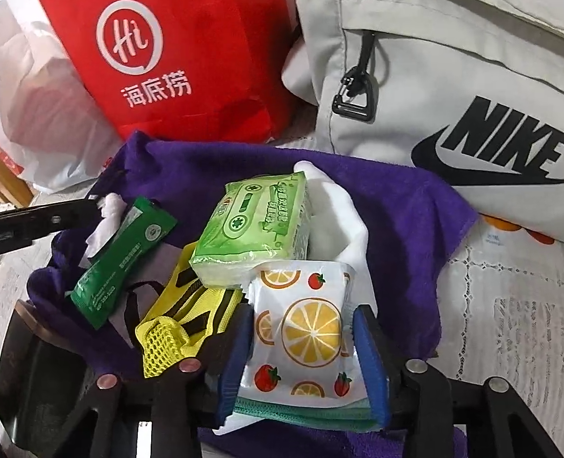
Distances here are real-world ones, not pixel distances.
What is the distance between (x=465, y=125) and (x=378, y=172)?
74mm

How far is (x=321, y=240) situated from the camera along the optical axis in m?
0.152

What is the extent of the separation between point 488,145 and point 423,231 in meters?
0.074

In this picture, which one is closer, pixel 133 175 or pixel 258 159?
pixel 258 159

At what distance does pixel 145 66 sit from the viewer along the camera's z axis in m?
0.218

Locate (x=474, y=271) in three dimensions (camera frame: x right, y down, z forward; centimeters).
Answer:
(13.9, 3.0, 17.0)

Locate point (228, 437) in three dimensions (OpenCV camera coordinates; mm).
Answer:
(-29, 105, 113)

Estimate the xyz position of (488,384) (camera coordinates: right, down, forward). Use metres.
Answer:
(0.059, 0.045, 0.057)

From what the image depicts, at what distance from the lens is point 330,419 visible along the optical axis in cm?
9.0

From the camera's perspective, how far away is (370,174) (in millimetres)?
198

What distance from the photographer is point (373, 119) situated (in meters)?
0.176

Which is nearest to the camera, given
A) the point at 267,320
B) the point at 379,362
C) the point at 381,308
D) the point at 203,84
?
the point at 379,362

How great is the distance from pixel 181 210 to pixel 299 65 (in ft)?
0.550

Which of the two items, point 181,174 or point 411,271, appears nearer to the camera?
point 411,271

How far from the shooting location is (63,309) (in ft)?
0.674

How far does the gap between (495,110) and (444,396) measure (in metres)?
0.164

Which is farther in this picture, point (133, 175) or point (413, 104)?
point (133, 175)

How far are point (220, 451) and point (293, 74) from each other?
0.269 metres

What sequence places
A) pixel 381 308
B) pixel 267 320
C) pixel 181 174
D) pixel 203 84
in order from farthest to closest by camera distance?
pixel 181 174 → pixel 203 84 → pixel 381 308 → pixel 267 320

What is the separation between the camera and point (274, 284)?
11.9 cm

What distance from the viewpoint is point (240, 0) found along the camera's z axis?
0.542 ft

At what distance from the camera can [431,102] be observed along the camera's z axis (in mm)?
146

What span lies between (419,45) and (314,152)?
0.376ft
